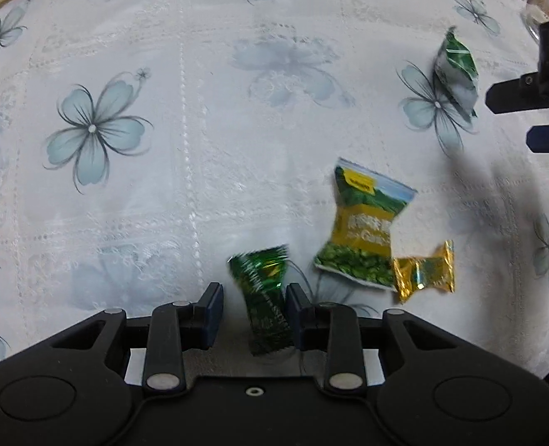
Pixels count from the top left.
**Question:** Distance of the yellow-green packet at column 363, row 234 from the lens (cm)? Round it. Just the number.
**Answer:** 16

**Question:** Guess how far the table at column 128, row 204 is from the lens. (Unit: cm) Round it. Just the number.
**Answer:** 17

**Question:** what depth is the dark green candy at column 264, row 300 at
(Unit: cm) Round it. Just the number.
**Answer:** 16

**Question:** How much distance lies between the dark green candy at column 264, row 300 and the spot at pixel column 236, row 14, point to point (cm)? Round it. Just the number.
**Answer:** 20

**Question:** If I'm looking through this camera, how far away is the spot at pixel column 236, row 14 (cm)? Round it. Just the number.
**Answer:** 19

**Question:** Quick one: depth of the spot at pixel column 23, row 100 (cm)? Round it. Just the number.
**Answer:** 16

